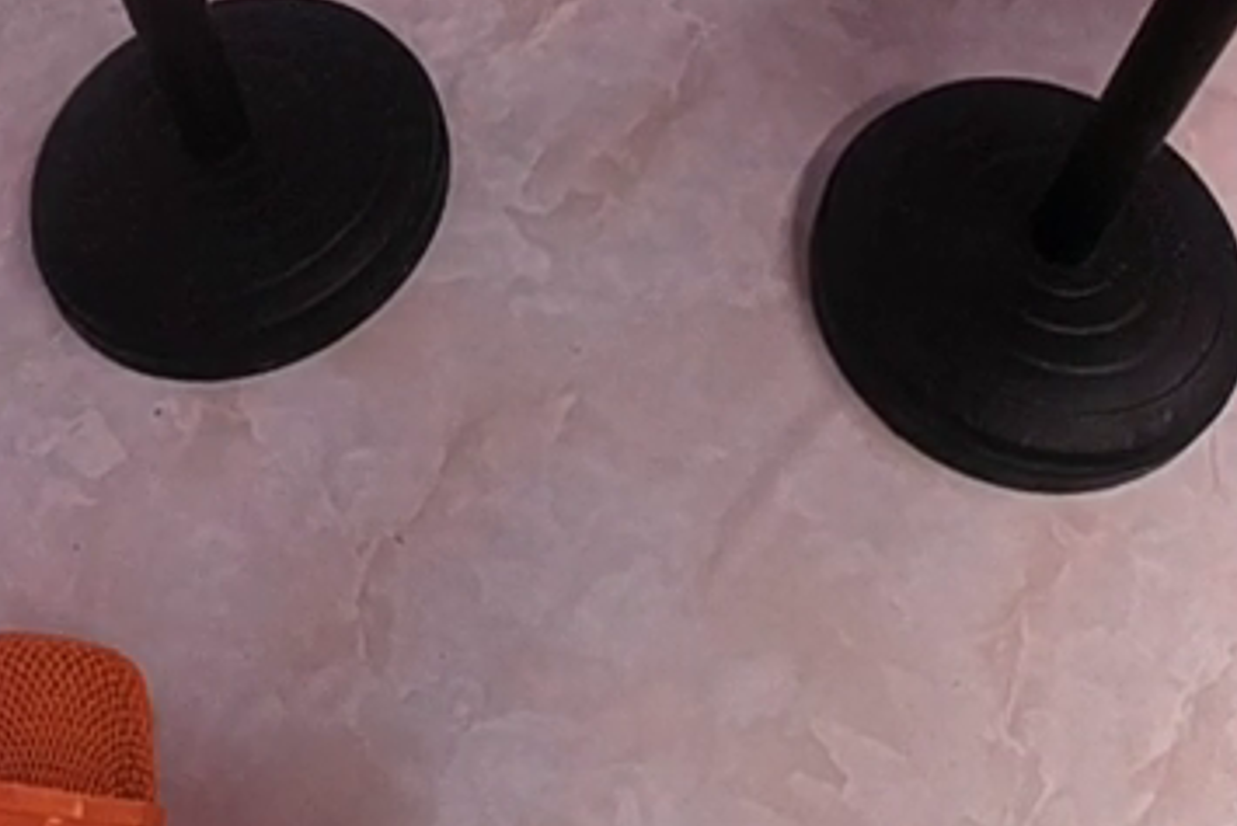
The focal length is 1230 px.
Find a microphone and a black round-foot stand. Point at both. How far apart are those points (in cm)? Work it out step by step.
Microphone: at (40, 782), depth ≈ 18.6 cm
Black round-foot stand: at (1022, 367), depth ≈ 28.0 cm
Difference across the image ≈ 20.2 cm
Depth difference = 28.0 - 18.6 = 9.4 cm
Distance = √(difference across the image² + depth difference²) = √(20.2² + 9.4²) = 22.3 cm
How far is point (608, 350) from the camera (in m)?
0.28
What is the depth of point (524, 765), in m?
0.24
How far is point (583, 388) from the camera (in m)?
0.28
